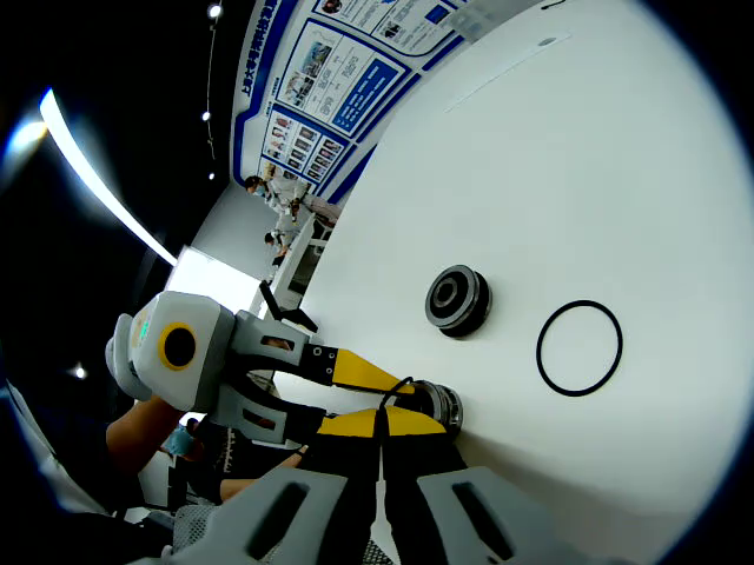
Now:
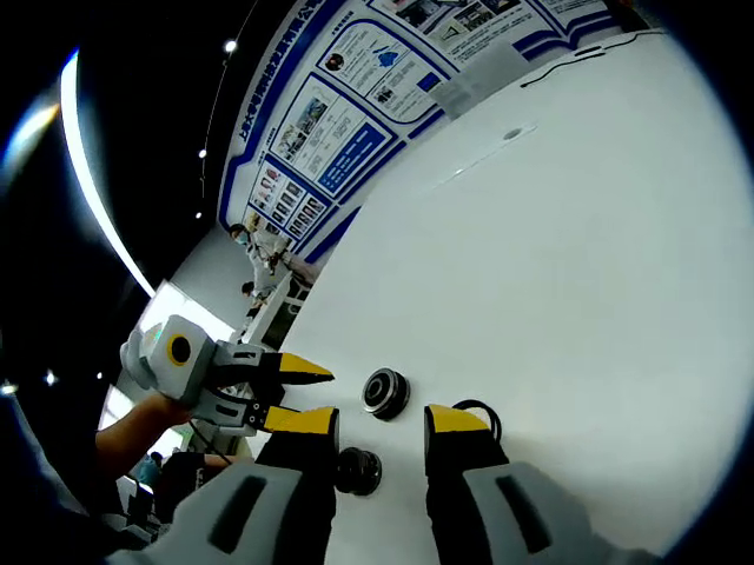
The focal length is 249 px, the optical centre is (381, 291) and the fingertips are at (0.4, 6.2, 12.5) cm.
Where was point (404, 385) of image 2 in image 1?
[485, 288]
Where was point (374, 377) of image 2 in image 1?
[441, 278]
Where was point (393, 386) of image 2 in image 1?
[473, 287]
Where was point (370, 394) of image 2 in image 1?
[440, 302]
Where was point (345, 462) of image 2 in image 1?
[415, 400]
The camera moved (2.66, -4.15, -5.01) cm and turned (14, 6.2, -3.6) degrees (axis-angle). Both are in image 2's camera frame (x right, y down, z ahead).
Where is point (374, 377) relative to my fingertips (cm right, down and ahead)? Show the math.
In image 1: (441, 278)
Lens distortion: small
Corrected for the turn = (441, 278) rotated by (-14, -6.2, 3.6) degrees = (413, 342)
Parallax in x = 413 − 374 = 39 px
Pixels from centre = 413 − 381 = 32 px
Depth = (focal length × move right − pixels from centre × move ahead) / parallax = (249 × 2.66 − 32 × (-5.01)) / 39 = (662.34 − (-160.32)) / 39 = 822.66 / 39 = 21.1 cm
Right of the camera ≈ -0.7 cm
Down from the camera ≈ 7.6 cm
Offset = (right, down, depth) − fingertips = (-0.7, 7.6, 21.1) − (0.4, 6.2, 12.5) = (-1.1, 1.4, 8.6) cm
Would closing now pinch that exact spot? no
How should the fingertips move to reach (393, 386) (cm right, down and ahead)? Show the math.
In image 1: (473, 287)
Lens distortion: small
Corrected for the turn = (473, 287) rotated by (-14, -6.2, 3.6) degrees = (444, 353)
Parallax in x = 444 − 393 = 51 px
Pixels from centre = 444 − 381 = 63 px
Depth = (focal length × move right − pixels from centre × move ahead) / parallax = (249 × 2.66 − 63 × (-5.01)) / 51 = (662.34 − (-315.63)) / 51 = 977.97 / 51 = 19.2 cm
Right of the camera ≈ 0.9 cm
Down from the camera ≈ 7.7 cm
Offset = (right, down, depth) − fingertips = (0.9, 7.7, 19.2) − (0.4, 6.2, 12.5) = (0.5, 1.5, 6.7) cm
Would closing now pinch that exact spot? no
